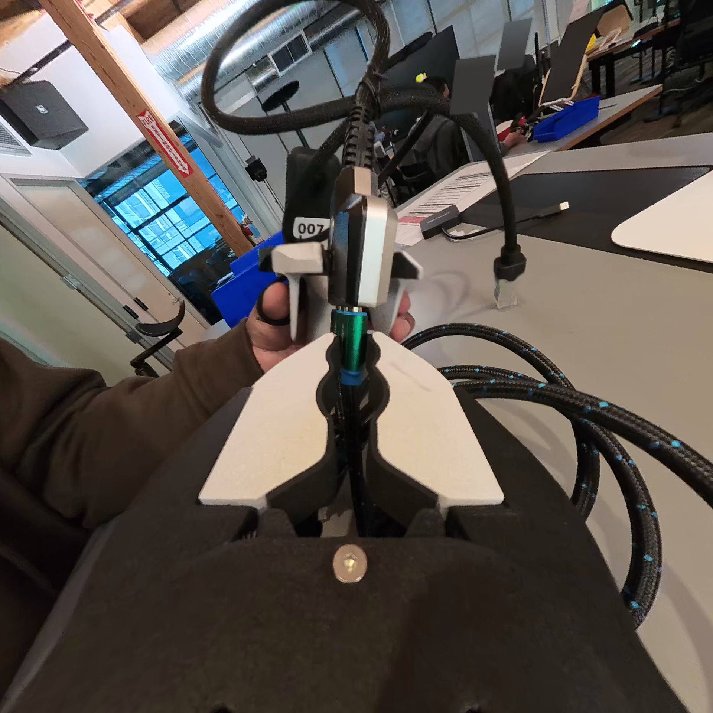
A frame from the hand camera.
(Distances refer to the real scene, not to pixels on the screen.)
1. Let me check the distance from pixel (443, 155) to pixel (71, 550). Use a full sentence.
Going straight from pixel (443, 155) to pixel (71, 550) covers 7.7 feet.
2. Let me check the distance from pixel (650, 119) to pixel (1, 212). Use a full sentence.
Going straight from pixel (650, 119) to pixel (1, 212) covers 19.0 feet.
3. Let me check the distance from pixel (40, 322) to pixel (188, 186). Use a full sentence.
Going straight from pixel (40, 322) to pixel (188, 186) covers 5.1 feet.
